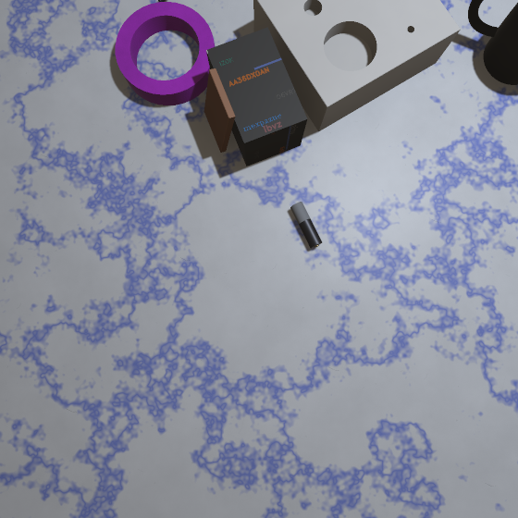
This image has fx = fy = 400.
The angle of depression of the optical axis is 84 deg.
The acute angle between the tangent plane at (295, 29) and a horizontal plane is 0 deg.
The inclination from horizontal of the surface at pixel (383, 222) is 0 deg.
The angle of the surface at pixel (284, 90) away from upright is 90 deg.
